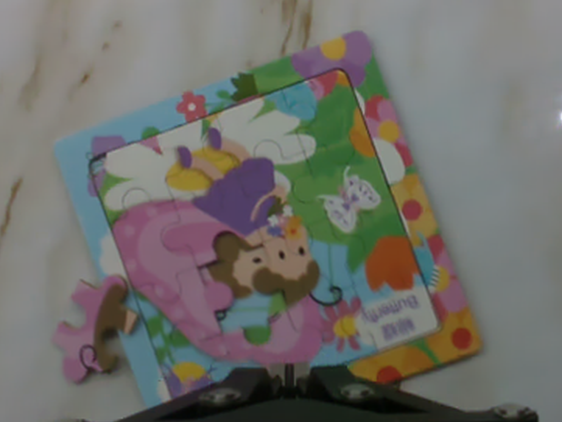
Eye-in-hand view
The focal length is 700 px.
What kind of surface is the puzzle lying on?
It is lying on a pale, smooth surface with brown marble-like veins.
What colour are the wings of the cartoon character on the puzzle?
The character's wings are pink.
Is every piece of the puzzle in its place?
No, one piece is out.
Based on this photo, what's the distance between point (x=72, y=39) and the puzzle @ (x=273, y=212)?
around 120 millimetres
